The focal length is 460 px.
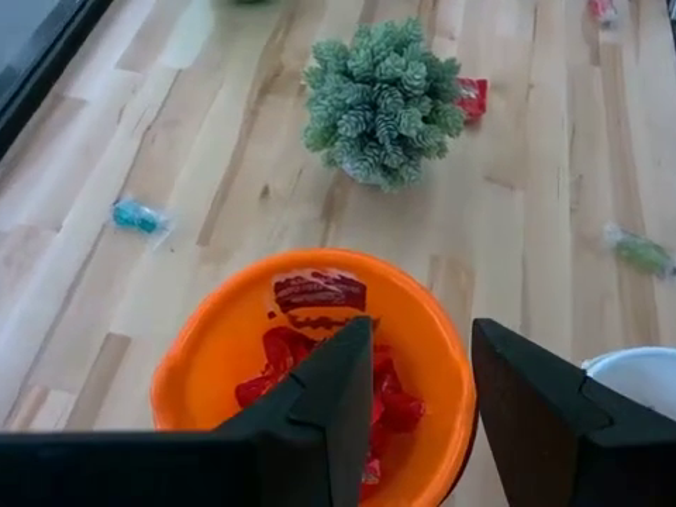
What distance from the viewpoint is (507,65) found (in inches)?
21.10

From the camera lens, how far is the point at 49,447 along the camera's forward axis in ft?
0.122

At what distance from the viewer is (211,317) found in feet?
0.895

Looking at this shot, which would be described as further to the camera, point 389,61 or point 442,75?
point 442,75

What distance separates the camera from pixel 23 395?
387 millimetres

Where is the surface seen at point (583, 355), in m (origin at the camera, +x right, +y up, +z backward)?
(0.211, -0.088, -0.371)

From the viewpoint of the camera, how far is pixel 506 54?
1.784 feet

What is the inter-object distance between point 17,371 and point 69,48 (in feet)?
1.246

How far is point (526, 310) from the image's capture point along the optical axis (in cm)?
39.3

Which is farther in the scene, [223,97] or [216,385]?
[223,97]

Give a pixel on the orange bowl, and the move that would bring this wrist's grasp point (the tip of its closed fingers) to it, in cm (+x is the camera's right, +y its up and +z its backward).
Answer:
(210, 359), offset (-9.7, -4.4, -17.4)

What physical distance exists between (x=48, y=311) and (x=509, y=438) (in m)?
0.441

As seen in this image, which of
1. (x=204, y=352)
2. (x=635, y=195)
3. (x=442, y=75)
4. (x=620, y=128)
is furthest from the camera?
(x=620, y=128)

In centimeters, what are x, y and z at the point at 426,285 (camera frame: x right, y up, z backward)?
(8.1, -2.9, -41.1)

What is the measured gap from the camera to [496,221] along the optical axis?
1.431 ft

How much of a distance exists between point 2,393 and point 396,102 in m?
0.389

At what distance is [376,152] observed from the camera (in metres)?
0.366

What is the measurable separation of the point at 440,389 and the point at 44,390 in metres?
0.321
